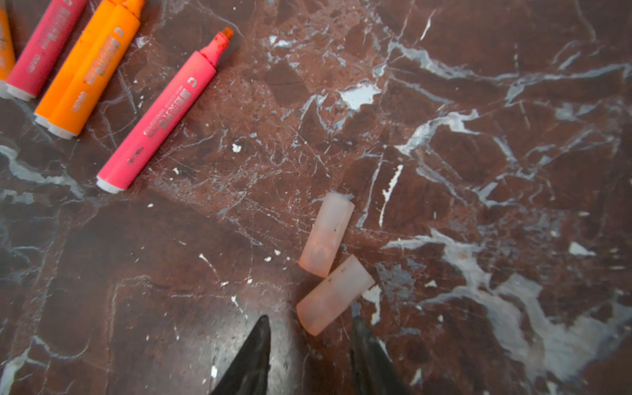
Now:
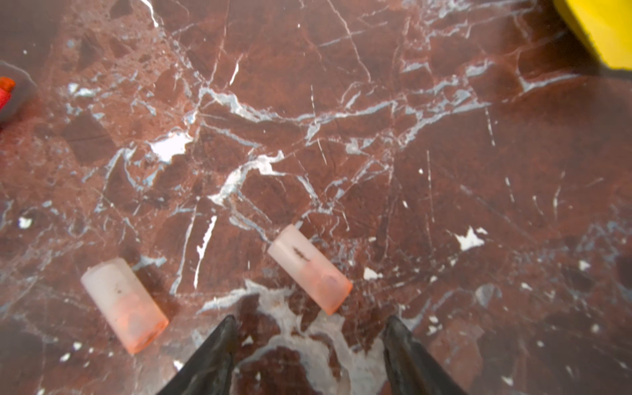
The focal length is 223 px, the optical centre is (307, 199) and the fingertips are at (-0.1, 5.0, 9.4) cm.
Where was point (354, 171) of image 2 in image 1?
[566, 139]
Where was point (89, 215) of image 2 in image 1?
[286, 149]
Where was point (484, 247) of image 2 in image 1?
out of view
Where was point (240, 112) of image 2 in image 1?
[430, 68]
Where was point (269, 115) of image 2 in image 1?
[463, 73]
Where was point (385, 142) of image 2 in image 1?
[610, 110]
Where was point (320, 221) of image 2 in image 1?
[519, 186]
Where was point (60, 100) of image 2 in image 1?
[262, 50]
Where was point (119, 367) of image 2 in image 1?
[312, 278]
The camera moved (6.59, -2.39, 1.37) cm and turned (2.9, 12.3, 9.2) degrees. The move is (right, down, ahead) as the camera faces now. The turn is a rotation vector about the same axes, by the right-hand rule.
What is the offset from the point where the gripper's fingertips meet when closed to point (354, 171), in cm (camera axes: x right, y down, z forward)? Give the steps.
Same point in image 1: (566, 139)
Lens distortion: small
Without the rotation = (566, 139) rotated by (-2.9, -12.3, -9.2) degrees = (464, 131)
Shift in x = 464 - 354 = 110 px
Pixels from centre = 464 - 307 = 157 px
Depth = (focal length · move right - pixels from centre · move ahead) / shift = (223 · 6.59 - 157 · 1.37) / 110 = (1469.57 - 215.09) / 110 = 1254.48 / 110 = 11.4 cm
Right of the camera = (x - centre x) · depth / focal length = (354 - 307) · 11.4 / 223 = 2.4 cm
Down from the camera = (y - centre y) · depth / focal length = (171 - 199) · 11.4 / 223 = -1.4 cm
From the fingertips = (right, down, depth) - fingertips = (2.4, -1.4, 11.4) - (-0.1, 5.0, 9.4) = (2.5, -6.4, 2.0) cm
If I closed now, would that point be between the fingertips? no
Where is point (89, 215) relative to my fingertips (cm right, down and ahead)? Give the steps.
Same point in image 1: (286, 149)
Lens distortion: small
Without the rotation = (286, 149) rotated by (-2.9, -12.3, -9.2) degrees = (229, 167)
Shift in x = 229 - 89 = 140 px
Pixels from centre = 229 - 307 = -78 px
Depth = (focal length · move right - pixels from centre · move ahead) / shift = (223 · 6.59 - (-78) · 1.37) / 140 = (1469.57 - (-106.86)) / 140 = 1576.43 / 140 = 11.3 cm
Right of the camera = (x - centre x) · depth / focal length = (89 - 307) · 11.3 / 223 = -11.0 cm
Down from the camera = (y - centre y) · depth / focal length = (215 - 199) · 11.3 / 223 = 0.8 cm
From the fingertips = (right, down, depth) - fingertips = (-11.0, 0.8, 11.3) - (-0.1, 5.0, 9.4) = (-10.9, -4.2, 1.9) cm
If I closed now, would that point be between the fingertips? no
